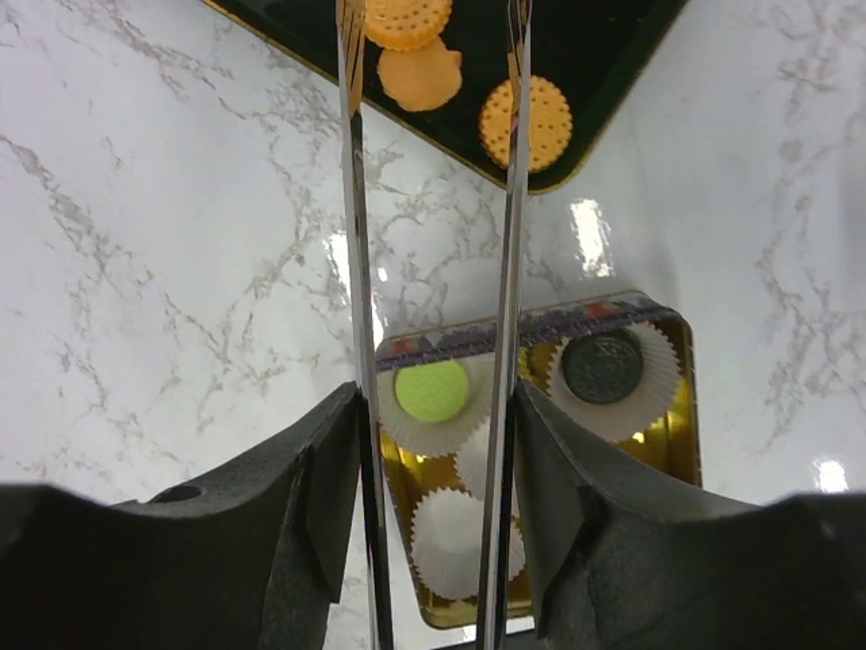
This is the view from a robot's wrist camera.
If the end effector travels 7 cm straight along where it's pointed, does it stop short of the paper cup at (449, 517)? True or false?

False.

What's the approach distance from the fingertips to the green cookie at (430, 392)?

9.1 cm.

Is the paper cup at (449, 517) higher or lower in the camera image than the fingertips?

Lower.

